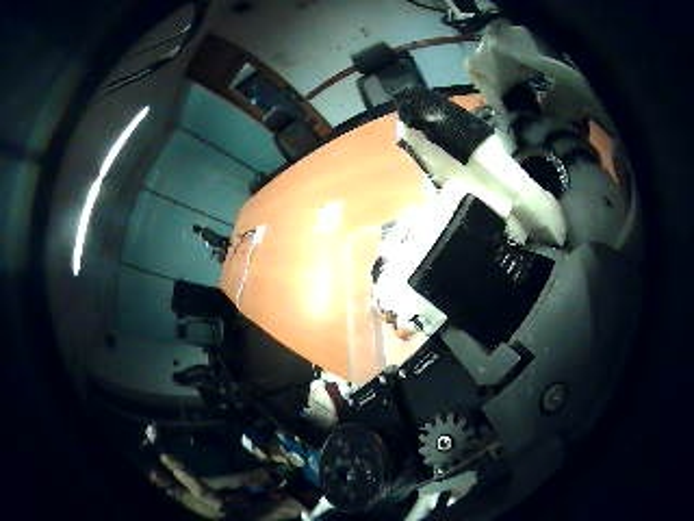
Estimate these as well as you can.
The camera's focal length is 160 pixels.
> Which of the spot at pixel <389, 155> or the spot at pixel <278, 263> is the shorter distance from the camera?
the spot at pixel <389, 155>
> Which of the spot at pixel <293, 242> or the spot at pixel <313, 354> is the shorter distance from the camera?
the spot at pixel <313, 354>
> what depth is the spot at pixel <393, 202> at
25in
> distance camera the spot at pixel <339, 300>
25in
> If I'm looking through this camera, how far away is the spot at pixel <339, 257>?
28in
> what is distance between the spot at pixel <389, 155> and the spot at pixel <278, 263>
35in
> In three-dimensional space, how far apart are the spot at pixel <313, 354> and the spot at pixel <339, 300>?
11in
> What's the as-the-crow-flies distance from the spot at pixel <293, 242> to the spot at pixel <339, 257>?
15in
